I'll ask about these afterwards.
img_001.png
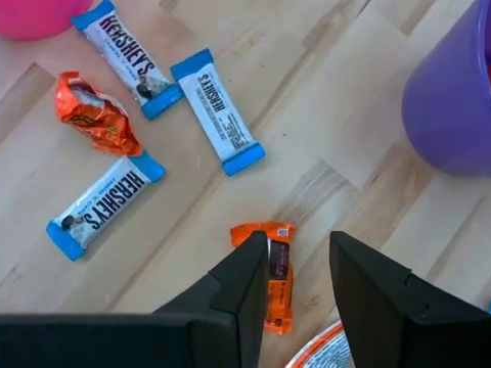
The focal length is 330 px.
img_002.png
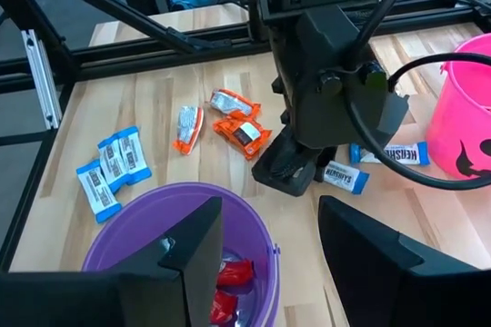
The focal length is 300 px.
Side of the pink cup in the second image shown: right.
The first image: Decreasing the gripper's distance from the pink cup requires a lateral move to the left.
